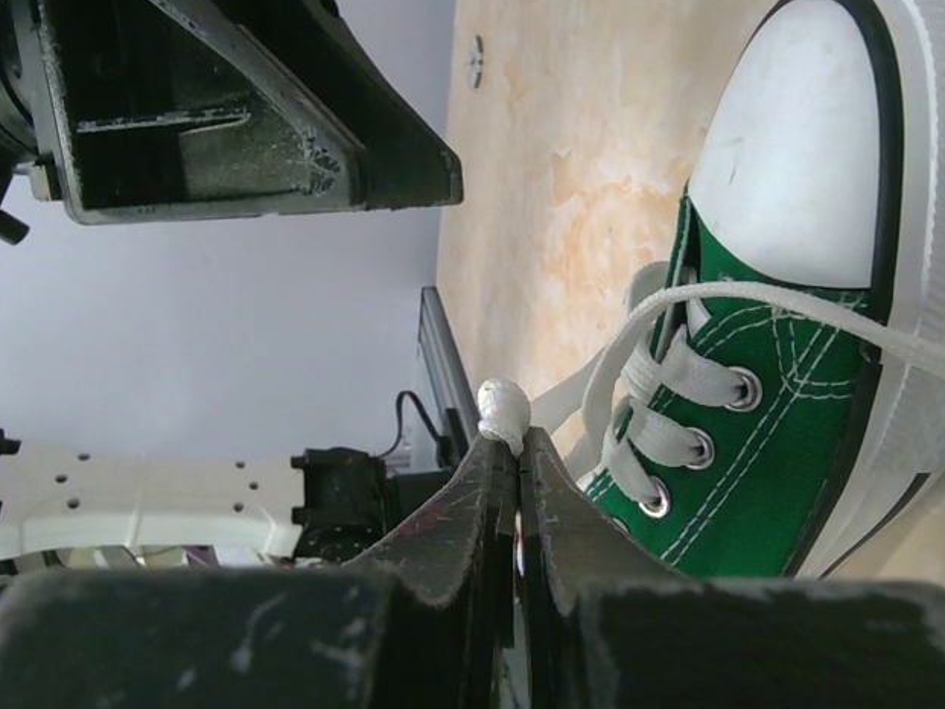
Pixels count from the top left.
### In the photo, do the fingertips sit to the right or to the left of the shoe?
left

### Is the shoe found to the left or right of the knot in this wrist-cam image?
right

